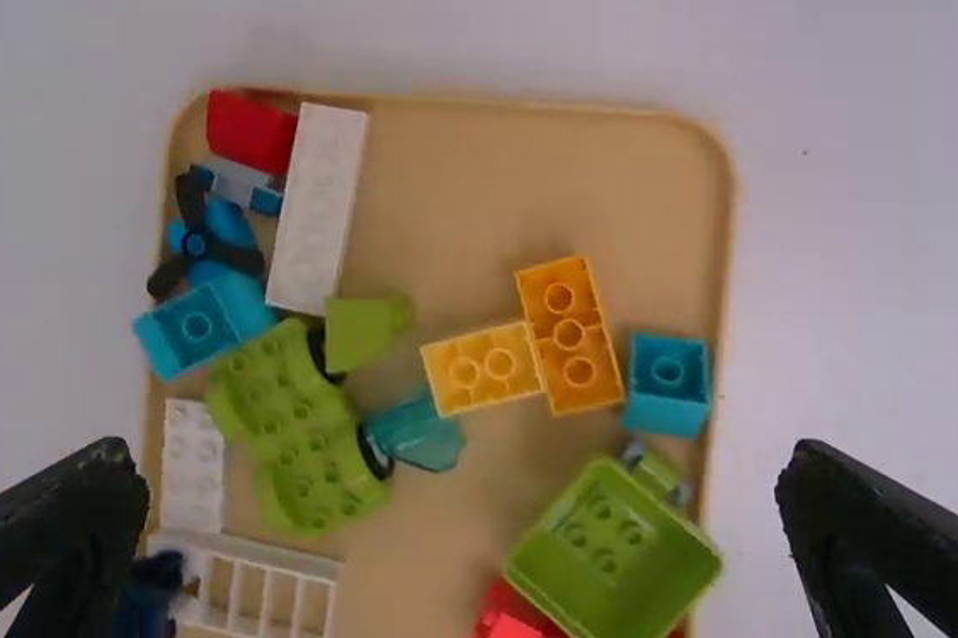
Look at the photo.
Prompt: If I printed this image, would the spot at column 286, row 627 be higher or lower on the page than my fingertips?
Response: In the image, the spot at column 286, row 627 appears lower than the fingertips.

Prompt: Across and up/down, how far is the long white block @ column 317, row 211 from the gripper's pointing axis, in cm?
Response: Shift 6.4 centimeters to the left and 5.4 centimeters down.

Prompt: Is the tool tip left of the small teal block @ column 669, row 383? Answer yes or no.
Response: yes

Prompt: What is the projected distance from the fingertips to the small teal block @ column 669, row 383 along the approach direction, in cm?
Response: 15.4 centimeters in the pointing direction.

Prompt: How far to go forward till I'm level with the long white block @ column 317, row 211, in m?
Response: Looks like 0.215 meters.

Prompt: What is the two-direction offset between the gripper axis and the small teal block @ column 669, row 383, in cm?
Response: The sideways and vertical offset from the gripper's axis to the small teal block @ column 669, row 383 is 9.1 centimeters to the right and 10.7 centimeters down.

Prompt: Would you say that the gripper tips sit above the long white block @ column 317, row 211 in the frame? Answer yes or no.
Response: No.

